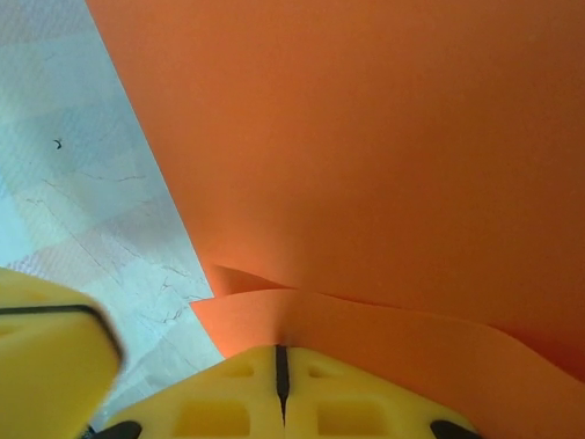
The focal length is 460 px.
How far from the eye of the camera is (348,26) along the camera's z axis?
0.05 metres

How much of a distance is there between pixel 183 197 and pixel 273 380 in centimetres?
4.3

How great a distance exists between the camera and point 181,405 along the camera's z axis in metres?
0.07

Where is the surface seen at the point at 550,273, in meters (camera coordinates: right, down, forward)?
(0.027, 0.006, 0.049)

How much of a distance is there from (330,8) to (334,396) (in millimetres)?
56

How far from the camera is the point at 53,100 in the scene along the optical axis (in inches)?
5.05

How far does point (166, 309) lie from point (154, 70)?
76 millimetres

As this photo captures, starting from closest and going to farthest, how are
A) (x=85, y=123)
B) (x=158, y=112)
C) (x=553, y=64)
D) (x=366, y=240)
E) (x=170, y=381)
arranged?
(x=553, y=64) < (x=366, y=240) < (x=158, y=112) < (x=85, y=123) < (x=170, y=381)

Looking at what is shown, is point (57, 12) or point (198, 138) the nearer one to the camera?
point (198, 138)

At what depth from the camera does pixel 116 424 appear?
0.208 feet

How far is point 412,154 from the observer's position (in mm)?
54

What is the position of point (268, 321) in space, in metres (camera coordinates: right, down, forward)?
(-0.005, 0.020, 0.092)

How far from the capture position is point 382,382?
0.08m

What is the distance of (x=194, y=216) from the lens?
0.322ft

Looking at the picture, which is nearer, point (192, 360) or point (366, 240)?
point (366, 240)

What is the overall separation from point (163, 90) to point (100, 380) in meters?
0.05

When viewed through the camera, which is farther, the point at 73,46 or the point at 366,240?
the point at 73,46

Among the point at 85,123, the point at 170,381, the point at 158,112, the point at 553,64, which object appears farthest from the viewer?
the point at 170,381

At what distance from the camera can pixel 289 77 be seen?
0.06m

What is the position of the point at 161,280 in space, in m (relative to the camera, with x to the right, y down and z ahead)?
(-0.037, 0.017, 0.128)

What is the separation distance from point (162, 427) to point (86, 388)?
2.4cm

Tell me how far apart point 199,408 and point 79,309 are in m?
0.03

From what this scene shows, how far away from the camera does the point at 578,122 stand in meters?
0.04
